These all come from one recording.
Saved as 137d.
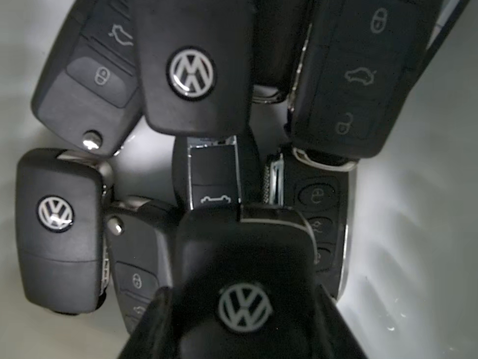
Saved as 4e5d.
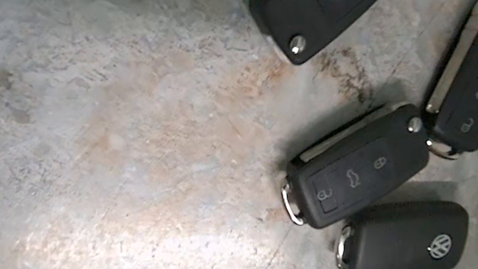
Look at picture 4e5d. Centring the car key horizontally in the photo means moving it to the left.
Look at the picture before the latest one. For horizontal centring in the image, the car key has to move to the right.
